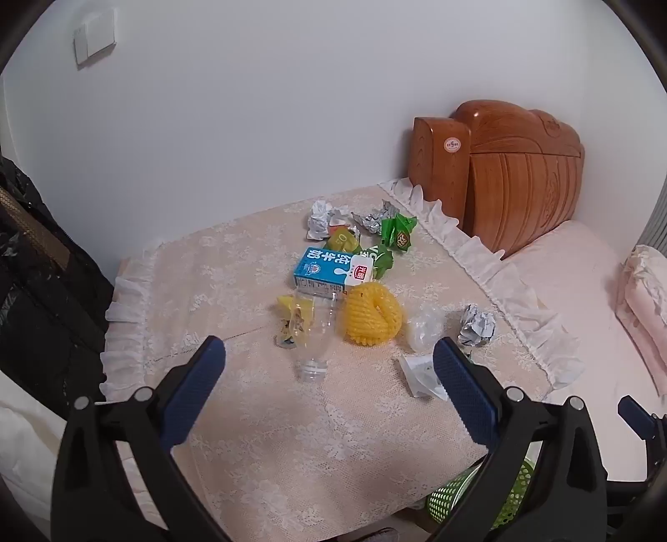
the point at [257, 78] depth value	36 centimeters
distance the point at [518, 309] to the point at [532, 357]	8 centimeters
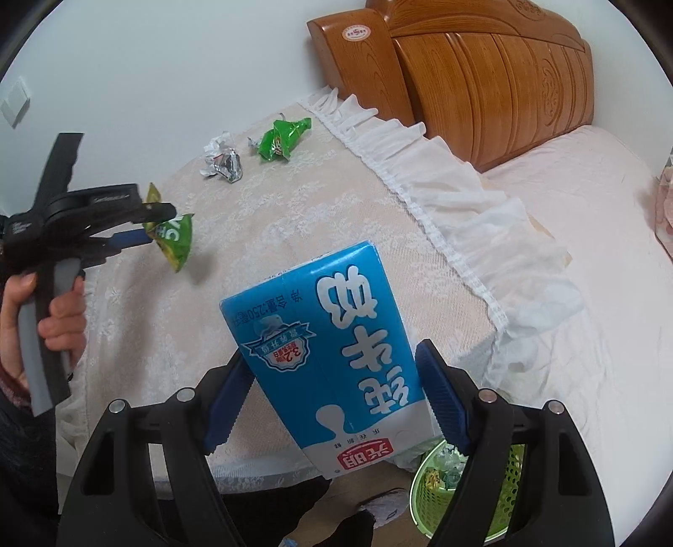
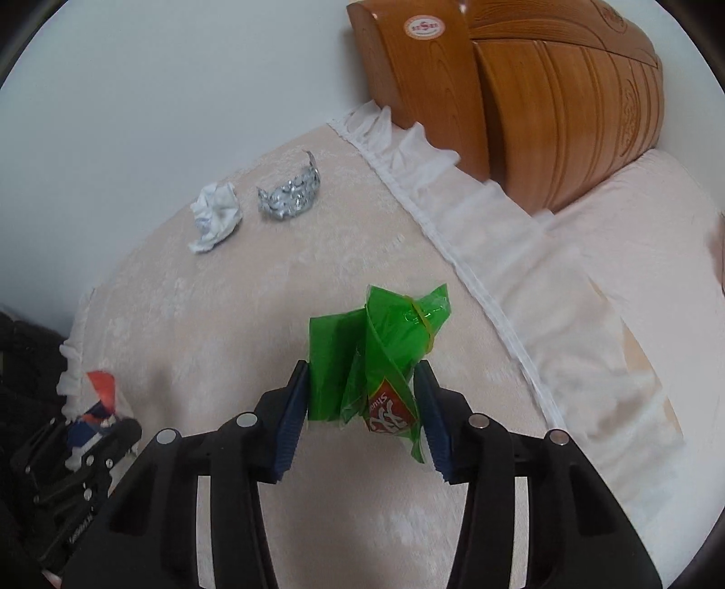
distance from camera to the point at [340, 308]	22 centimeters
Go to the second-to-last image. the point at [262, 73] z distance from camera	41 centimeters
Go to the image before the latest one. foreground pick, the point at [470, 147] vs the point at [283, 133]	the point at [283, 133]
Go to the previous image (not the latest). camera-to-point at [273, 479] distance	16 centimeters
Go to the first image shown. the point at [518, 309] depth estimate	33 centimeters
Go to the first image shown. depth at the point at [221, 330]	35 centimeters
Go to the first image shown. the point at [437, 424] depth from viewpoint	24 centimeters
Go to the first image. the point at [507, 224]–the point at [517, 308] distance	50 centimeters
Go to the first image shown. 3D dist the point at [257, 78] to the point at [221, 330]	44 centimeters
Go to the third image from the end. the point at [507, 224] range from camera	69 centimeters
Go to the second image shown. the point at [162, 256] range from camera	33 centimeters
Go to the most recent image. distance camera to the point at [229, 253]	29 centimeters
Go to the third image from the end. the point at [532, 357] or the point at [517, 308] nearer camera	the point at [532, 357]
